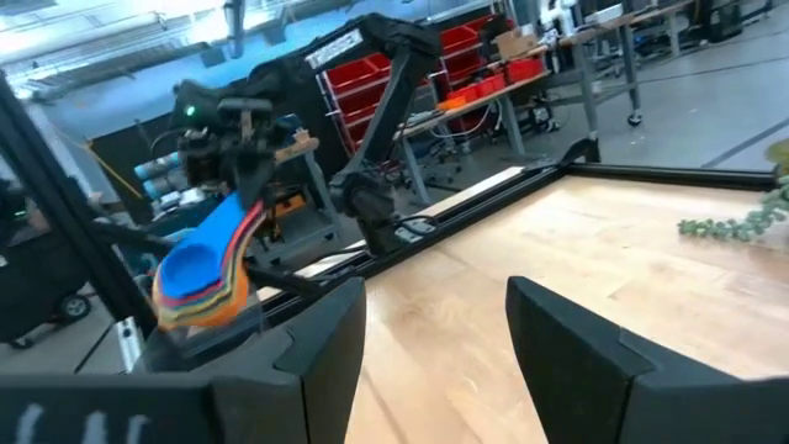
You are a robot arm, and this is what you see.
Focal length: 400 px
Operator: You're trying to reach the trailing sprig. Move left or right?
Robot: Right
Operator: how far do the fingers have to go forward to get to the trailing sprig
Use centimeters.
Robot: Approximately 28.7 cm
